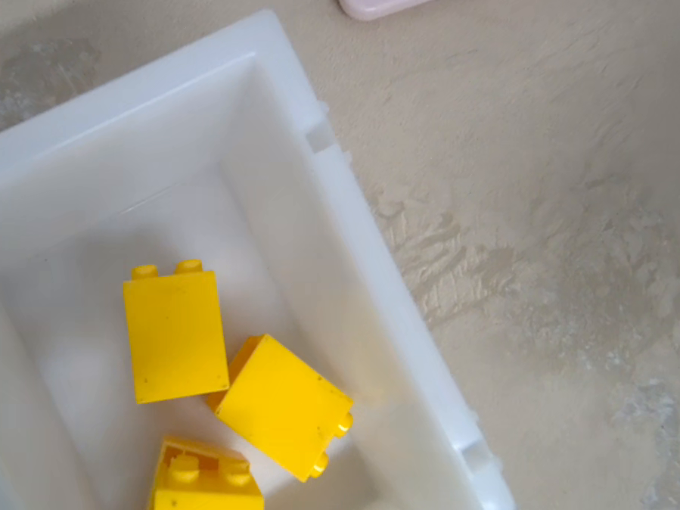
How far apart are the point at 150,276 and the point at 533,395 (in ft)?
0.553

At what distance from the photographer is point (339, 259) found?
0.149m

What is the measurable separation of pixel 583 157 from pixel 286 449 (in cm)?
18.2

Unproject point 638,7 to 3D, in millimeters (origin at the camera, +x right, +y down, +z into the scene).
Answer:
(129, -102, 281)

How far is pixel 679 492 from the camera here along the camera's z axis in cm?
25.2

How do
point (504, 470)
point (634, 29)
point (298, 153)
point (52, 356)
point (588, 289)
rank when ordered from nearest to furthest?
point (298, 153) < point (52, 356) < point (504, 470) < point (588, 289) < point (634, 29)

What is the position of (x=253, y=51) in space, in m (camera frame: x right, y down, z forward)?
(-0.023, -0.047, 0.131)

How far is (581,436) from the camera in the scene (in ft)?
0.788

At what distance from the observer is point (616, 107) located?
26.9cm

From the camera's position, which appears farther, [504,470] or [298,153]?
[504,470]

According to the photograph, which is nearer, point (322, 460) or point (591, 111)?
point (322, 460)

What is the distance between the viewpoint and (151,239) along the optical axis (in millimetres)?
187

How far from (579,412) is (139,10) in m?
0.241

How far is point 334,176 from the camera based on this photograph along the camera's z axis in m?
0.139

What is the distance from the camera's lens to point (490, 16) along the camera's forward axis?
255mm

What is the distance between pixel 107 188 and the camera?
152mm

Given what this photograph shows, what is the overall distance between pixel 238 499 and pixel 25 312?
0.101 m

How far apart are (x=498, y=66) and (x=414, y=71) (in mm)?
39

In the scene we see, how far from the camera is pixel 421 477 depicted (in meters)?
0.161

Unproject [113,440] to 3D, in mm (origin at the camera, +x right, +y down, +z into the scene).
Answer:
(-83, 63, 169)

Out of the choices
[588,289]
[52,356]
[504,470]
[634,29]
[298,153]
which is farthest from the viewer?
[634,29]

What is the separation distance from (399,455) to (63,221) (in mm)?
134

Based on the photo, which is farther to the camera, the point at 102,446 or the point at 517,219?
the point at 517,219
